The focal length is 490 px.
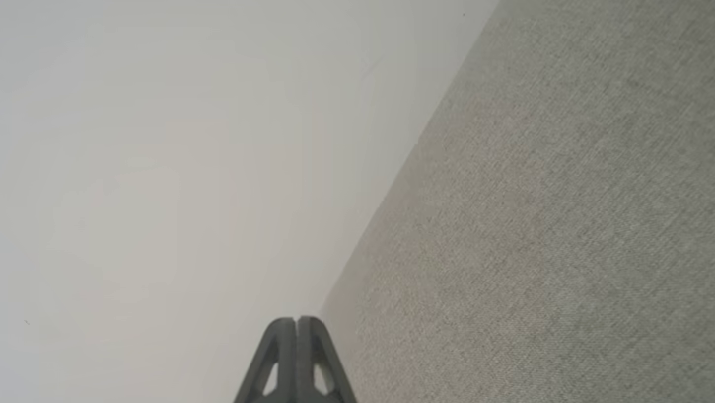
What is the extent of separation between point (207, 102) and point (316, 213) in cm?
19.0

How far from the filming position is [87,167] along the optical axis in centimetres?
56.0

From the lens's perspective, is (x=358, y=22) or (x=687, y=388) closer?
(x=687, y=388)

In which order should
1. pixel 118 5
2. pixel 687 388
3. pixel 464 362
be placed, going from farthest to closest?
pixel 118 5, pixel 464 362, pixel 687 388

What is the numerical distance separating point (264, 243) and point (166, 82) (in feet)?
0.748

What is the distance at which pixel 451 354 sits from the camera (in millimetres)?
236

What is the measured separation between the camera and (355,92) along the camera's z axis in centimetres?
59.4

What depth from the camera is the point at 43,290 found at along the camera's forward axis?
0.592 m

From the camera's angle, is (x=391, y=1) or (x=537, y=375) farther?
(x=391, y=1)

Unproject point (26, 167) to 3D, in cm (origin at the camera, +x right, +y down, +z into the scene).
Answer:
(-38.7, -4.4, 54.1)

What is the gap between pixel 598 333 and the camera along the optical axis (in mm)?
171

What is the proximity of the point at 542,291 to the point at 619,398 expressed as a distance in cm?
5.3

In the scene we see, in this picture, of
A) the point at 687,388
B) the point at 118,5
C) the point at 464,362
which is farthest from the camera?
the point at 118,5

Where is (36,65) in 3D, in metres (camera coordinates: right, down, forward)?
(-0.344, -0.148, 0.514)

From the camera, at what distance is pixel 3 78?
508 mm

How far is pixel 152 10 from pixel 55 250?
1.025ft

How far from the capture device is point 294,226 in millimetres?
645

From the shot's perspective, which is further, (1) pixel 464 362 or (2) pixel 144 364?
(2) pixel 144 364

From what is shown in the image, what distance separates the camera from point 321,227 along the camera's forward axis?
2.137ft

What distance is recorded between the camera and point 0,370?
614 mm

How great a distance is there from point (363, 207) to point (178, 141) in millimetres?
244

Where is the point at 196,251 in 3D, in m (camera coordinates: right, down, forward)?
(-0.212, 0.063, 0.627)

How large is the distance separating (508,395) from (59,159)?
558mm
